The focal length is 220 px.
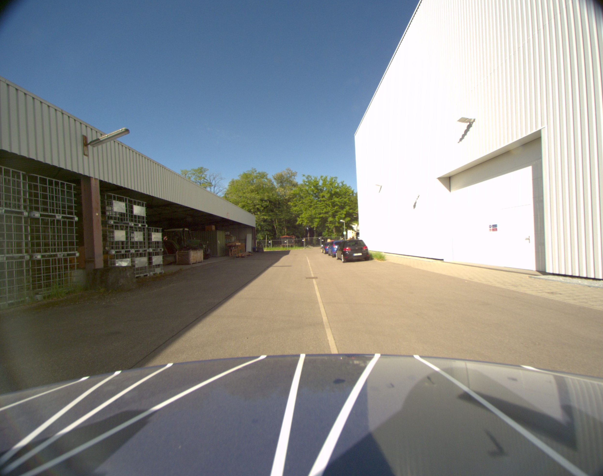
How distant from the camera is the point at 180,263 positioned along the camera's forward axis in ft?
51.1

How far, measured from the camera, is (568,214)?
19.1 ft

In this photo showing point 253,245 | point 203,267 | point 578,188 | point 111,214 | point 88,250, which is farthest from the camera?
point 253,245

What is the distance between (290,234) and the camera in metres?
57.0

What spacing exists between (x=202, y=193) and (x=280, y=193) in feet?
112

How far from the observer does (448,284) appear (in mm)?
7070

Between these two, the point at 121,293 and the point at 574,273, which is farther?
the point at 121,293

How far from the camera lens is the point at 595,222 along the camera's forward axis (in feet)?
17.4

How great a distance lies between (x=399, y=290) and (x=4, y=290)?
1088cm

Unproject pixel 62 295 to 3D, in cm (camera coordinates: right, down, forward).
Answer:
(-705, 171, 655)

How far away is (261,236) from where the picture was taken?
147ft

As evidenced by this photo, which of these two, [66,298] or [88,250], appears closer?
[66,298]

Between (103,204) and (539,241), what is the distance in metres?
15.3

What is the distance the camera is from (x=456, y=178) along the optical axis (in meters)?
11.0

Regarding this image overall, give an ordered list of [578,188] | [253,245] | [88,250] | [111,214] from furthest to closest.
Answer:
[253,245] → [111,214] → [88,250] → [578,188]

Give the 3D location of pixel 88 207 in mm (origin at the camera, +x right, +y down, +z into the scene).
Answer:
(-7311, -1053, 7700)

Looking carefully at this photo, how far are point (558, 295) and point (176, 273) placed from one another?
14.8 meters

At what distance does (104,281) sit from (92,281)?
41cm

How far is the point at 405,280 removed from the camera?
8051 millimetres

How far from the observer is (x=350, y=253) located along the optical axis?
45.6 ft

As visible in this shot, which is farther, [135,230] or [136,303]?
[135,230]

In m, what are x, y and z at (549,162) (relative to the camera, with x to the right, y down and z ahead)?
(7.04, -2.14, 6.28)

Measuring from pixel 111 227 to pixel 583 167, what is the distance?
14579mm
